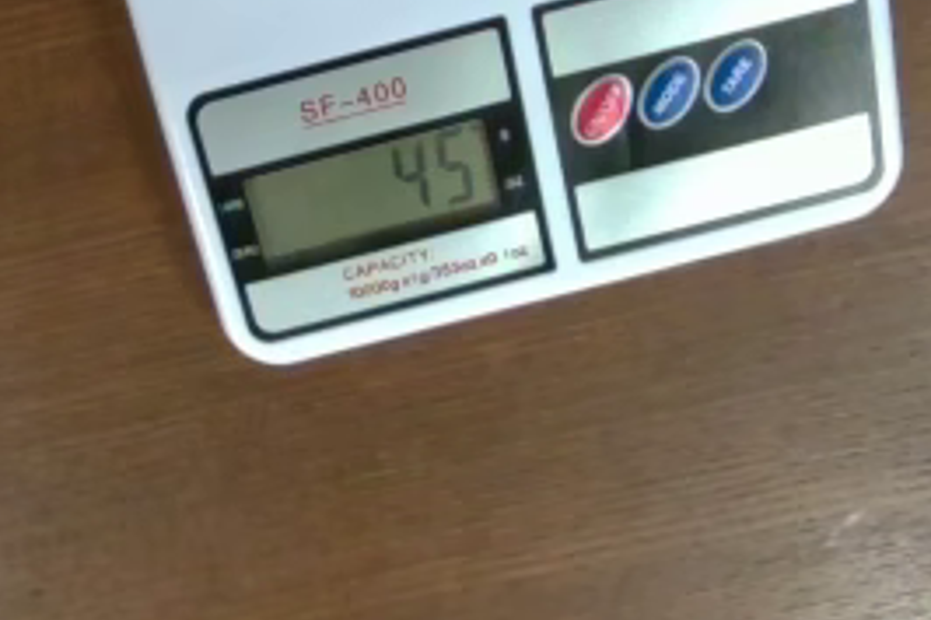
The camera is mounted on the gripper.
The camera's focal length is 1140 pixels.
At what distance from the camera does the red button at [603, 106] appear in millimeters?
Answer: 239
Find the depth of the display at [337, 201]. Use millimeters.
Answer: 243
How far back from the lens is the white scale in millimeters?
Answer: 233
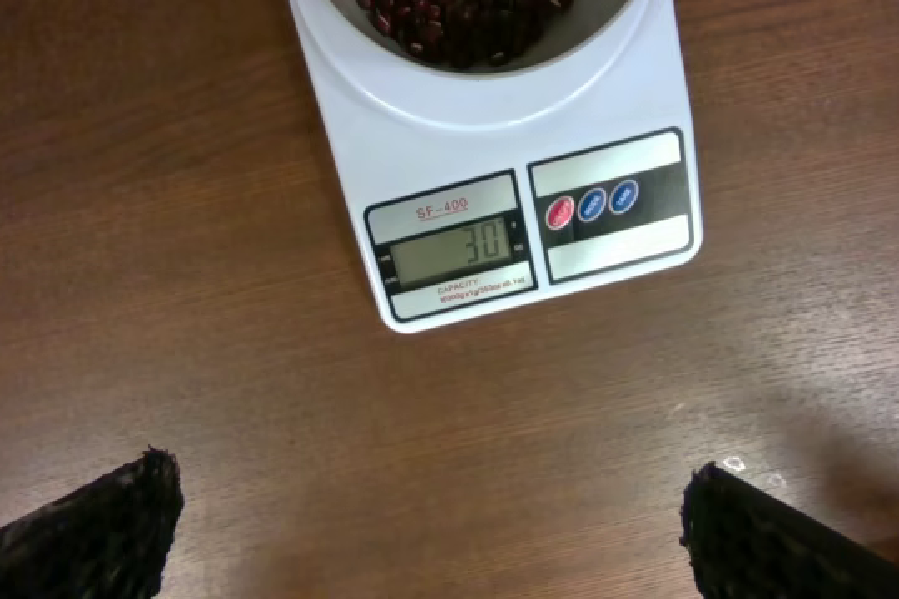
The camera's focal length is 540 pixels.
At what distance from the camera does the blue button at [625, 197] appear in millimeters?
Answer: 239
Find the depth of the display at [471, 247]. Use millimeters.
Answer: 243
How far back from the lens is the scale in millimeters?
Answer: 233
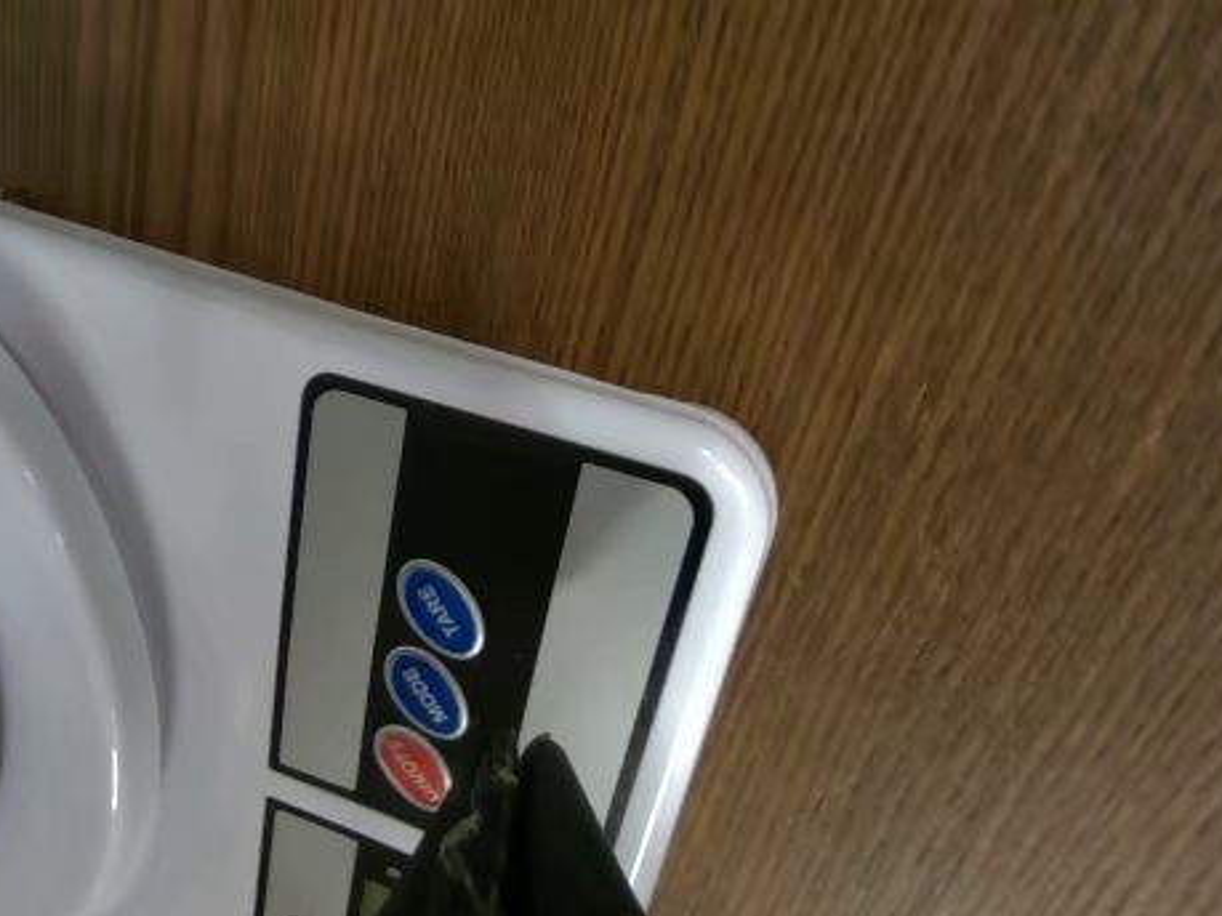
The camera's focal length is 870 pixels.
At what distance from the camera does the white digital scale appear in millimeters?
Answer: 123
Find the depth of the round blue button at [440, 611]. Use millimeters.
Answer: 121
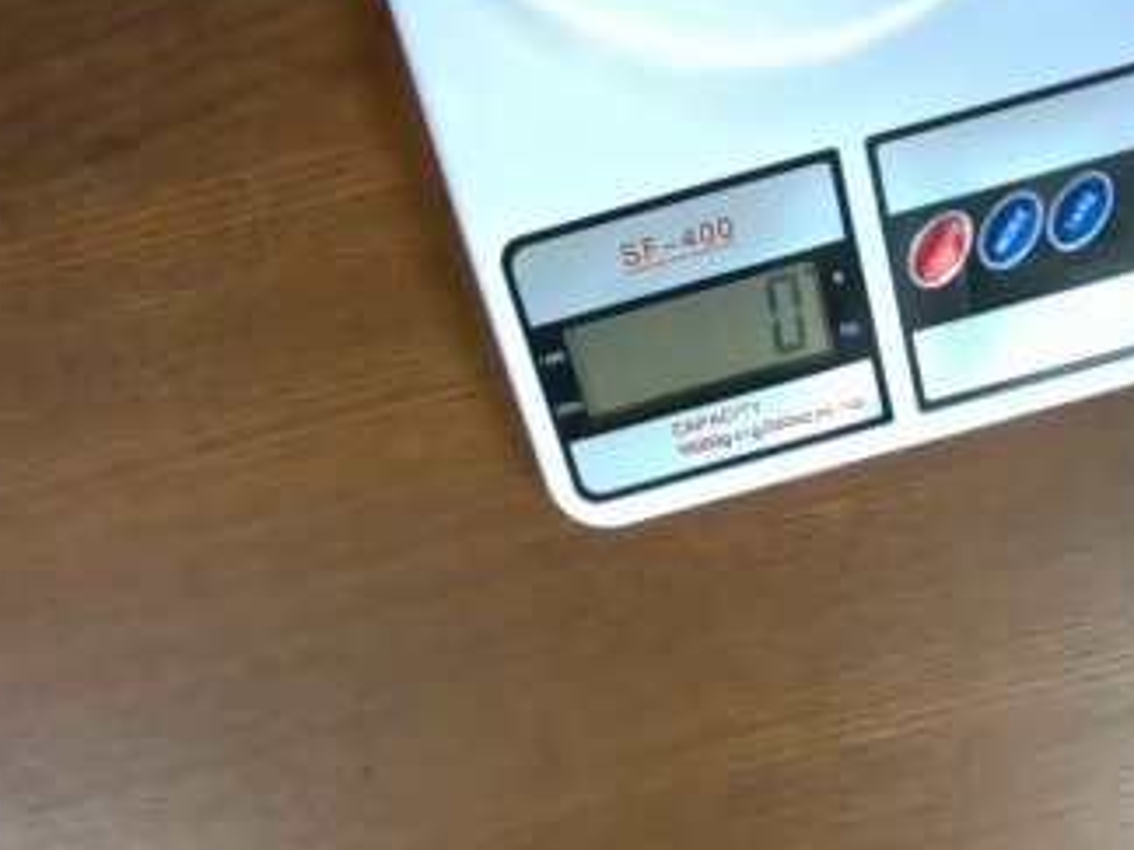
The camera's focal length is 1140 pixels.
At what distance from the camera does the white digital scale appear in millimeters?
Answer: 221
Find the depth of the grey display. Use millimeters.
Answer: 229
